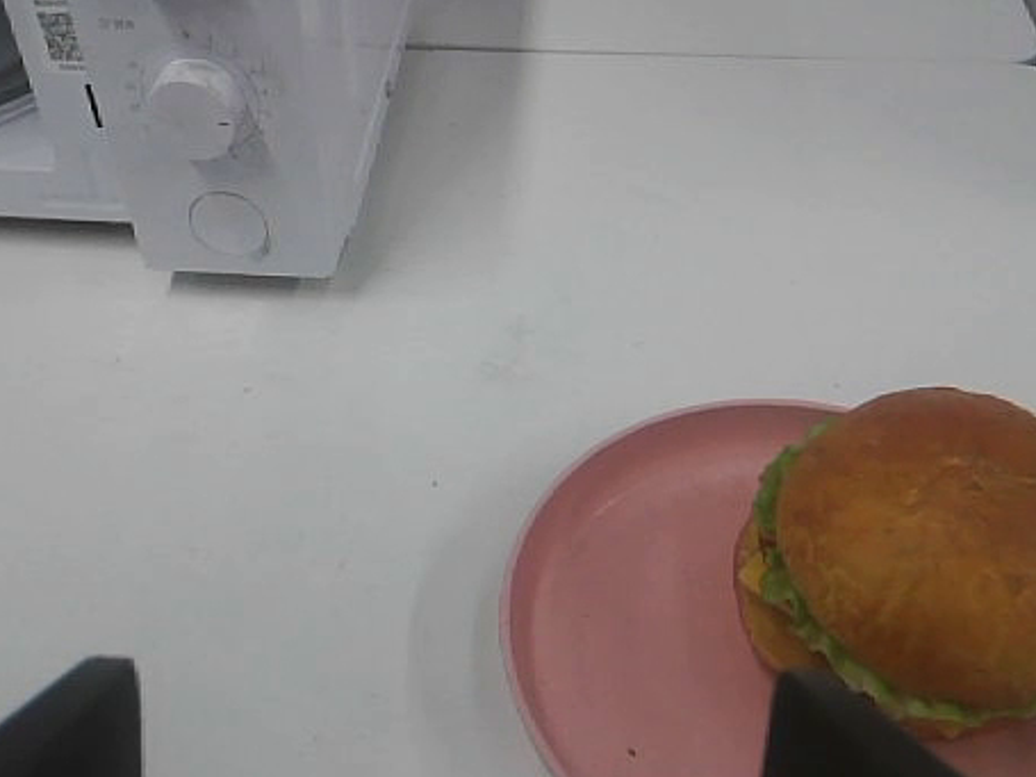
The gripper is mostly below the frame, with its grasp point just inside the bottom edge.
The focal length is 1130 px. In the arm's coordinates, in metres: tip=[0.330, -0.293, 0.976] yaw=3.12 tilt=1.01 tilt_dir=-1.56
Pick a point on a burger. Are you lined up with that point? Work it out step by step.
Burger: pixel (941, 554)
Going straight down, the gripper lands: below the image
Error right in the image: about 0.115 m
Error up in the image: about 0.101 m
Image right, in the arm's axes = (cos(yaw), sin(yaw)) = (cos(3.12), sin(3.12)) = (-1.000, 0.022)
Image up, in the arm's axes = (-sin(yaw), cos(yaw)) = (-0.022, -1.000)
Move = error right * image right + error up * image up = 0.115 * (-1.000, 0.022) + 0.101 * (-0.022, -1.000) = (-0.117, -0.098) m
New position = tip + move = (0.330, -0.293) + (-0.117, -0.098) = (0.213, -0.391) m
Length of the move = sqrt((-0.117)^2 + (-0.098)^2) = 0.153 m
Lined up (within 0.02 m)? 0.153 >= 0.02, so no
